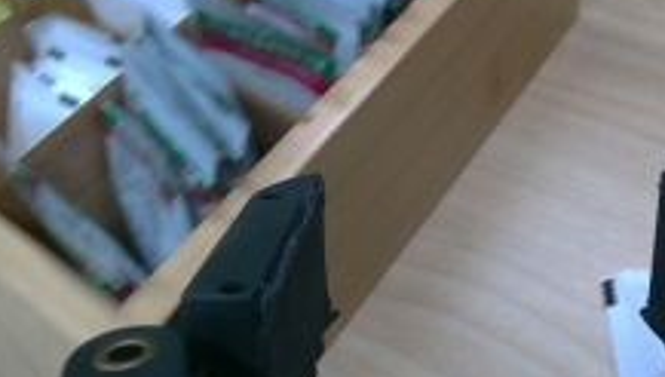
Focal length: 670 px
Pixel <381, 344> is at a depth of 224 mm.
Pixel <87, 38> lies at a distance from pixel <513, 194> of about 162 mm.
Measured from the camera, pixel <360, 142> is 196 mm away.
